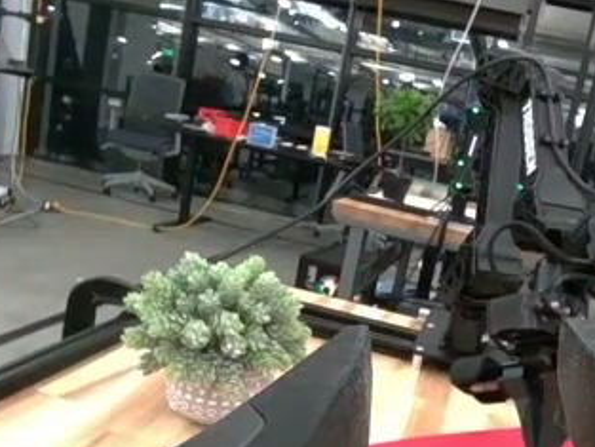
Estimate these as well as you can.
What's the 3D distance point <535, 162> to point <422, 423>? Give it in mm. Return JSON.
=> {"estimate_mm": 299}
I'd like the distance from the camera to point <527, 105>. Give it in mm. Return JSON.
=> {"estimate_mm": 671}
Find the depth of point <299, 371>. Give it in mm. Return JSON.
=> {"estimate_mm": 85}
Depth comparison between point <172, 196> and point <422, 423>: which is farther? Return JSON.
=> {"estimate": "point <172, 196>"}
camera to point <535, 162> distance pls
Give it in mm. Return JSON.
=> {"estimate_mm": 633}
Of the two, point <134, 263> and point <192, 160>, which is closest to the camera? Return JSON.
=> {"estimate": "point <134, 263>"}
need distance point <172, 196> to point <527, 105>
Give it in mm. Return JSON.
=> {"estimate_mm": 4422}
